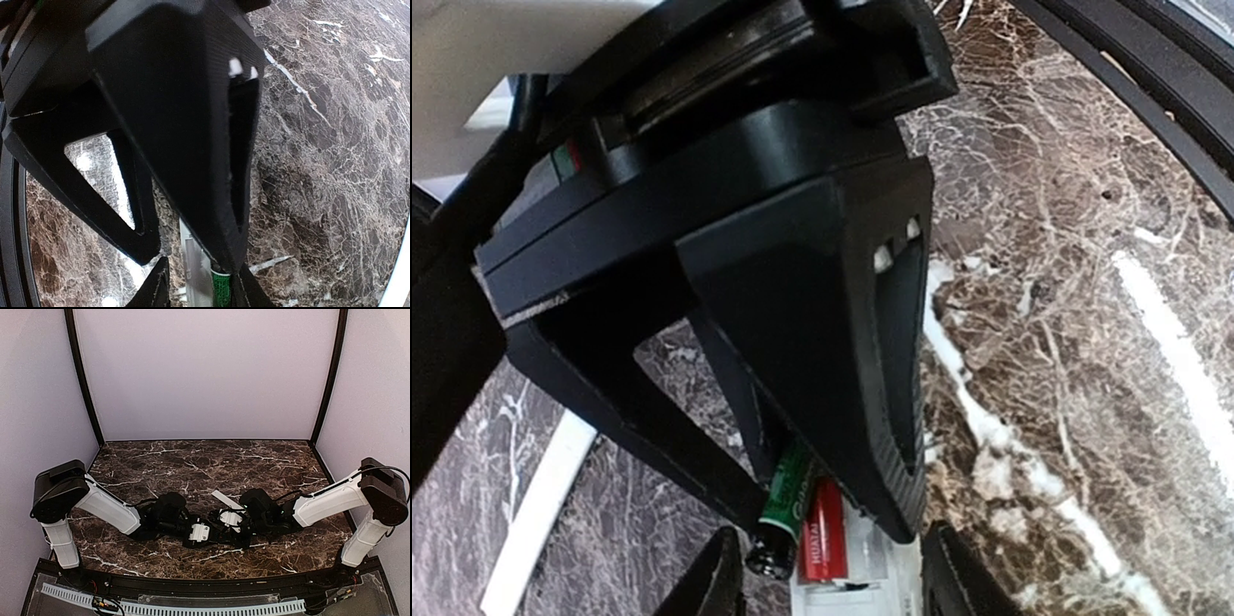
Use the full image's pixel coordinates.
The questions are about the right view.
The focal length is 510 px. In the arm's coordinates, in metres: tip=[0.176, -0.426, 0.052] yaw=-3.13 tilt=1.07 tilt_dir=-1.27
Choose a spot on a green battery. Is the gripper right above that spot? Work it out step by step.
Green battery: at (788, 503)
Where the gripper would land: (835, 547)
Error right in the image ≈ -0.011 m
Error up in the image ≈ 0.009 m
Image right, in the arm's axes = (cos(yaw), sin(yaw)) = (cos(-3.13), sin(-3.13)) = (-1.000, -0.012)
Image up, in the arm's axes = (-sin(yaw), cos(yaw)) = (0.012, -1.000)
Move = error right · image right + error up · image up = -0.011 · (-1.000, -0.012) + 0.009 · (0.012, -1.000) = (0.011, -0.009) m
Goal = tip + move = (0.176, -0.426) + (0.011, -0.009) = (0.187, -0.435) m
Length of the move = √(0.011² + (-0.009)²) = 0.014 m
Lined up (within 0.02 m)? 0.014 < 0.02, so yes
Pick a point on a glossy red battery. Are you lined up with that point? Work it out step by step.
Glossy red battery: at (823, 534)
Where the gripper would land: (835, 547)
Error right in the image ≈ -0.011 m
Error up in the image ≈ 0.004 m
Image right, in the arm's axes = (cos(yaw), sin(yaw)) = (cos(-3.13), sin(-3.13)) = (-1.000, -0.012)
Image up, in the arm's axes = (-sin(yaw), cos(yaw)) = (0.012, -1.000)
Move = error right · image right + error up · image up = -0.011 · (-1.000, -0.012) + 0.004 · (0.012, -1.000) = (0.011, -0.004) m
Goal = tip + move = (0.176, -0.426) + (0.011, -0.004) = (0.187, -0.430) m
Length of the move = √(0.011² + (-0.004)²) = 0.012 m
Lined up (within 0.02 m)? 0.012 < 0.02, so yes
